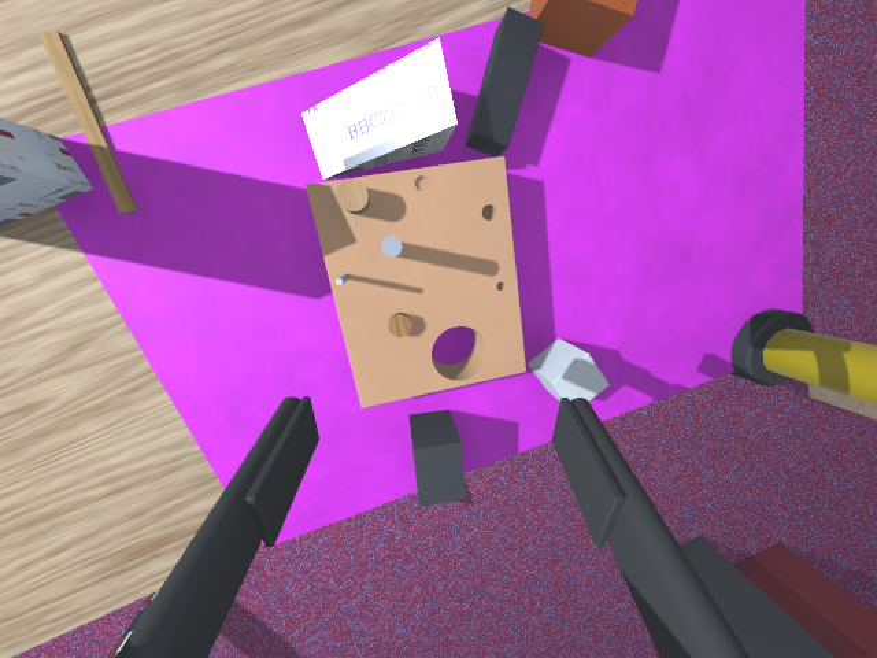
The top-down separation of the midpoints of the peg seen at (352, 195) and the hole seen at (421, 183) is 5 cm.
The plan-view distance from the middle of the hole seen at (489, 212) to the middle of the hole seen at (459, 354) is 12 cm.
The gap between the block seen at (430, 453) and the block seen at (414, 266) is 4 cm.
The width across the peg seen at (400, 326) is 2 cm.
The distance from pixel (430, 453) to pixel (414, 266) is 16 cm.
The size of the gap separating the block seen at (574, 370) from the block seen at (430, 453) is 10 cm.
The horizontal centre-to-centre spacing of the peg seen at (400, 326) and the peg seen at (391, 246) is 6 cm.
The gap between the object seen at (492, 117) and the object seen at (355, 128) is 2 cm.
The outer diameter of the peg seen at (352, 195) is 2 cm.
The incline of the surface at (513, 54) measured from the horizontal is 0°.
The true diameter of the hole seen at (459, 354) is 5 cm.
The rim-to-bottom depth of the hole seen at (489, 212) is 1 cm.
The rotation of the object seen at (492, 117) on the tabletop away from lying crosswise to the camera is 74°.
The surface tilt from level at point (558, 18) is 90°.
